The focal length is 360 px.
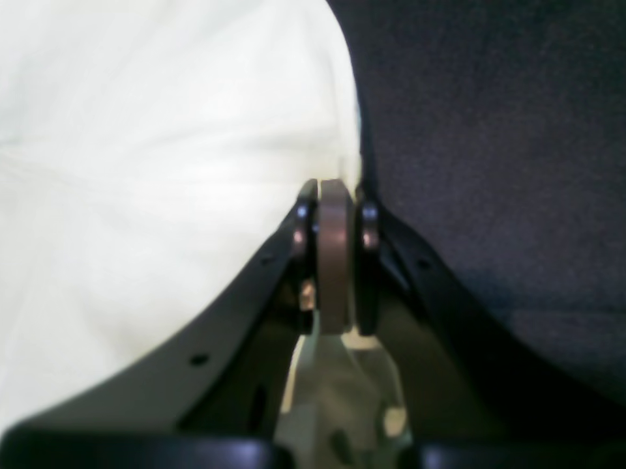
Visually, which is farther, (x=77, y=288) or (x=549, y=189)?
(x=77, y=288)

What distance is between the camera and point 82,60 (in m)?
0.162

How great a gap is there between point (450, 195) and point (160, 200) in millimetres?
114

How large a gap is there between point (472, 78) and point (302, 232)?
8.1 centimetres

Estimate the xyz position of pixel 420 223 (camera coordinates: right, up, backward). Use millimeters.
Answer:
(37, 4, -121)

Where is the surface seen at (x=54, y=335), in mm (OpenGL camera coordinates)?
(-112, -44, -165)

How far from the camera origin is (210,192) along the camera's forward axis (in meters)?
0.145

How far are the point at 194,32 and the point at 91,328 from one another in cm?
12.9

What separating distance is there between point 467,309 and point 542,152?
7.5 cm

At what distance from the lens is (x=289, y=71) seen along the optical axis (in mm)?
134

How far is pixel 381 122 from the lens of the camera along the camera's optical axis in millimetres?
125

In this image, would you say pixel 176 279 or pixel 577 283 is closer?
pixel 577 283

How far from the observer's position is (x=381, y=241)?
9.1 cm

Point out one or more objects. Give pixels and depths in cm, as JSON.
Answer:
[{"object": "cloth", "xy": [121, 162], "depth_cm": 15.4}]

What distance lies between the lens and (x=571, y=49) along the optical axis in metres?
0.108

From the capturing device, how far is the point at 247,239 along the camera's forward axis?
14.0cm

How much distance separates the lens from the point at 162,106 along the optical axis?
149 millimetres
